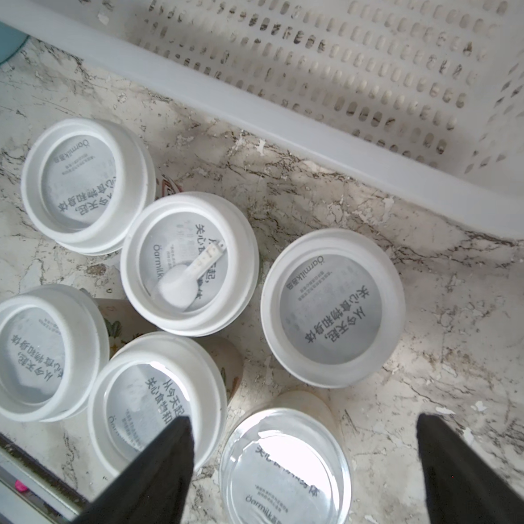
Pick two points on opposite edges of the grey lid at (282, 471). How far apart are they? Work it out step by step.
Real span ≈ 6.6 cm
Endpoints: (220, 472), (348, 470)
Span in the image = √((348 − 220)² + (472 − 470)²) = 128 px
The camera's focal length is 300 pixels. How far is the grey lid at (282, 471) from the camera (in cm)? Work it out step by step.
Distance from the camera = focal length × real span / span in the image = 300 × 6.6 / 128 = 15.5 cm
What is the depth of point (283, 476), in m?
0.154
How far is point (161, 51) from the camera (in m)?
0.237
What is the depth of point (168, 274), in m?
0.157
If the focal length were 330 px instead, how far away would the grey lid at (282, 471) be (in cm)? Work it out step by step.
Distance from the camera = focal length × real span / span in the image = 330 × 6.6 / 128 = 17.0 cm
